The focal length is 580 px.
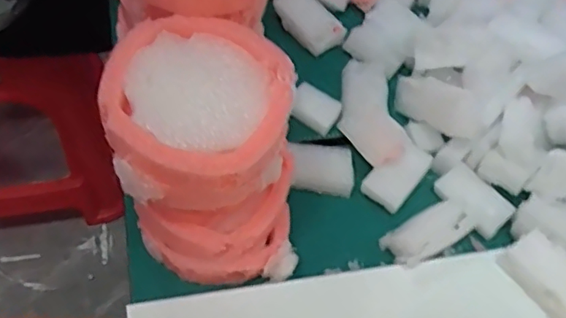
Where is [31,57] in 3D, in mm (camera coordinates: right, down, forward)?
(-363, -147, 788)

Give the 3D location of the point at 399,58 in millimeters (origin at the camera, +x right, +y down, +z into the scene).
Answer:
(95, -84, 494)

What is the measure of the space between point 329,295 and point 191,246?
0.312 feet

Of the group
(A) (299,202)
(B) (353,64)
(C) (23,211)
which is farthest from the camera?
(C) (23,211)

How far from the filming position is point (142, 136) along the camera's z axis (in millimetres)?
280

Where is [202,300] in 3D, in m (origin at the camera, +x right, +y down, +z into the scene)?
(-0.052, 0.089, 0.370)

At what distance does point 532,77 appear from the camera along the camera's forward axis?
1.506 ft

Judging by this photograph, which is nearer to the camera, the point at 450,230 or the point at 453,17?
the point at 450,230

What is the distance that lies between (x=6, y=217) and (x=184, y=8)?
0.949 meters

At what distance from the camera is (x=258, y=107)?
0.303 meters

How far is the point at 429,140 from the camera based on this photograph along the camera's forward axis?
1.499 feet

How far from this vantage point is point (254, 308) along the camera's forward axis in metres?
0.373

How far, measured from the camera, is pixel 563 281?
0.396 metres

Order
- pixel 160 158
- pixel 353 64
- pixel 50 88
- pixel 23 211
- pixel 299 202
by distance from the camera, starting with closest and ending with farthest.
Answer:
1. pixel 160 158
2. pixel 299 202
3. pixel 353 64
4. pixel 50 88
5. pixel 23 211

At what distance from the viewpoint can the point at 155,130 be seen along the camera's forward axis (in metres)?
0.282

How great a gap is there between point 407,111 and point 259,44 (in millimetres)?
177

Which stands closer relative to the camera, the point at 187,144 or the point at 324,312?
the point at 187,144

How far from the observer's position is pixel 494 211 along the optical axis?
429mm

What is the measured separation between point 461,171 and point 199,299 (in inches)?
8.26

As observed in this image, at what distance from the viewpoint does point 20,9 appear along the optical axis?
0.702 metres

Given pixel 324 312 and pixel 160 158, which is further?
pixel 324 312

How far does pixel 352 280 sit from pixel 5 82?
0.661 metres

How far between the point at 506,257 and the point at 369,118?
0.126 metres
